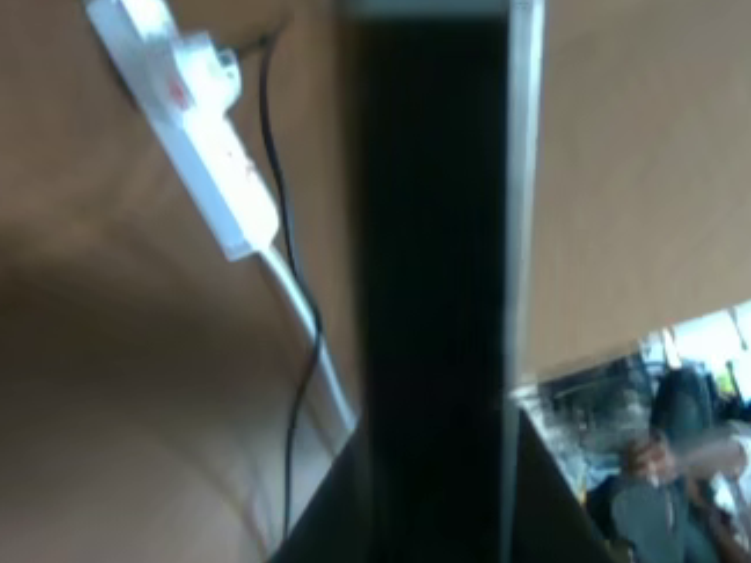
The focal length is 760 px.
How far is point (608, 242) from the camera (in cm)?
95.2
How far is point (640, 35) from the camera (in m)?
0.88
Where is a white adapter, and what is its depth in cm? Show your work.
Location: (181, 75)
Edges: (154, 129), (240, 79)
Apparent size = √((240 − 154)² + (129 − 79)²) = 99 px
Physical size ≈ 6.9 cm
Depth = focal length × physical size / apparent size = 760 × 6.9 / 99 = 53.0 cm
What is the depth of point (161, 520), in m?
0.40
